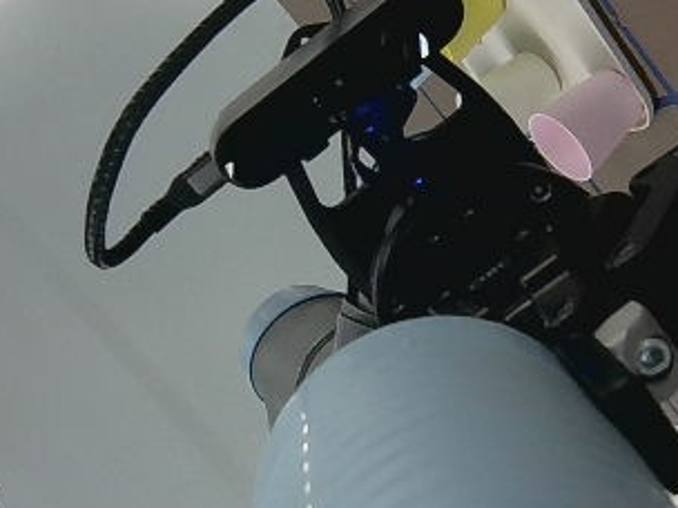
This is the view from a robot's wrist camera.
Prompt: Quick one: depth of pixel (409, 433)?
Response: 15.8 centimeters

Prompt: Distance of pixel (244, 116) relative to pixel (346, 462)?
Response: 17.6 centimeters

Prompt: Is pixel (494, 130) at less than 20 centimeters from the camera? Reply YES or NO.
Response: NO

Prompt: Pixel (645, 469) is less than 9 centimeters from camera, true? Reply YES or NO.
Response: NO

